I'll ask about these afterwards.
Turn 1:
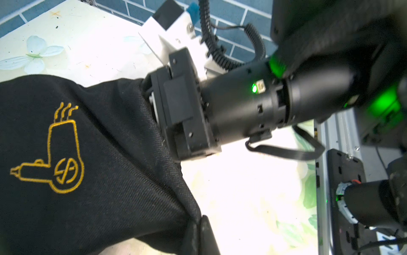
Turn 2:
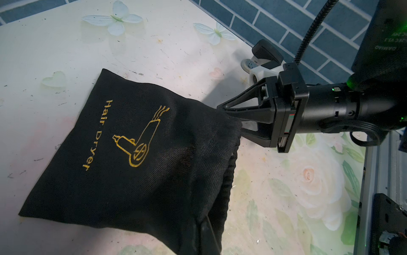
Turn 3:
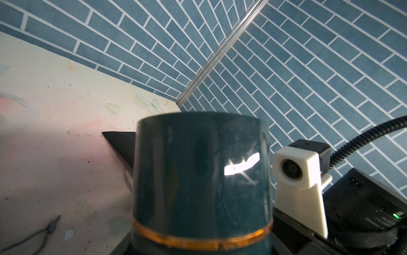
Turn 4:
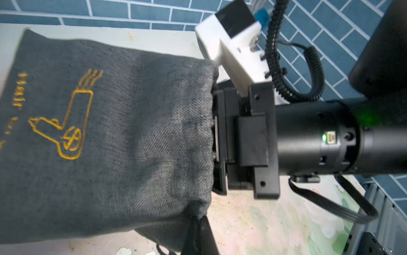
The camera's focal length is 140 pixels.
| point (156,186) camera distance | 8.9 cm |
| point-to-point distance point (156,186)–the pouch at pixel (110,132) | 5.2 cm |
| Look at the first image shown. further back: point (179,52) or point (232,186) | point (232,186) |
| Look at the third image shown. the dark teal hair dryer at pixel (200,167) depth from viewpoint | 5.3 cm |
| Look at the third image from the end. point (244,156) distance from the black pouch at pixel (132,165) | 18.4 cm |
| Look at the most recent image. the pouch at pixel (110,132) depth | 10.4 cm |
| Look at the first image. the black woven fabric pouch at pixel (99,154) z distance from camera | 10.9 cm |
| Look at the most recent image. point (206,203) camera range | 8.7 cm |
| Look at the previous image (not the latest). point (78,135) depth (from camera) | 25.7 cm |
